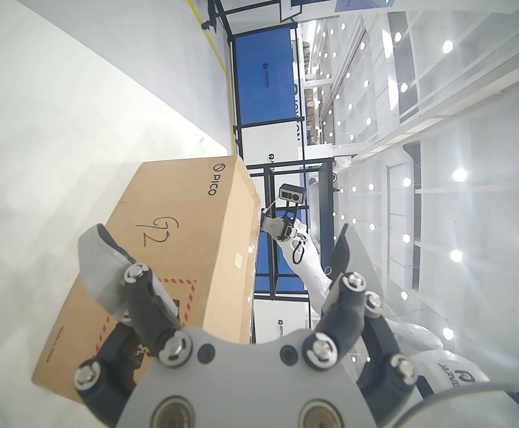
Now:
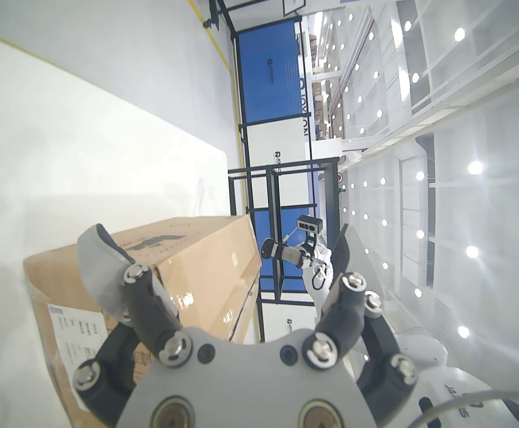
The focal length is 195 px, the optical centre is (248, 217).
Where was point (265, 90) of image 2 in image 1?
[260, 94]
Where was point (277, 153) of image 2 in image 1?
[271, 155]
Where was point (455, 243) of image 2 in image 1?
[440, 248]
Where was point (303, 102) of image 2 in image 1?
[296, 107]
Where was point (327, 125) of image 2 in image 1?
[318, 130]
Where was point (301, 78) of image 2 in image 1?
[295, 83]
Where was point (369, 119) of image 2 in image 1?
[359, 126]
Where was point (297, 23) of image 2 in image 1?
[292, 30]
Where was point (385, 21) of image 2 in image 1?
[377, 31]
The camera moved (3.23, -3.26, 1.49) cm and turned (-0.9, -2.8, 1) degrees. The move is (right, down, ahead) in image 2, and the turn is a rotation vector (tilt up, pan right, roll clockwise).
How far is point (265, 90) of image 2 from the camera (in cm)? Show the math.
Same point in image 1: (260, 94)
Lens distortion: small
Corrected for the turn = (260, 94) rotated by (0.9, 2.8, -1) degrees = (268, 89)
Shift in x = 268 − 265 = 3 px, too small to triangulate
Estimated depth ≈ 300.7 cm
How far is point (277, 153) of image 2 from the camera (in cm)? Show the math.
Same point in image 1: (271, 155)
Lens distortion: small
Corrected for the turn = (271, 155) rotated by (0.9, 2.8, -1) degrees = (280, 151)
Shift in x = 280 − 277 = 3 px, too small to triangulate
Estimated depth ≈ 303.8 cm
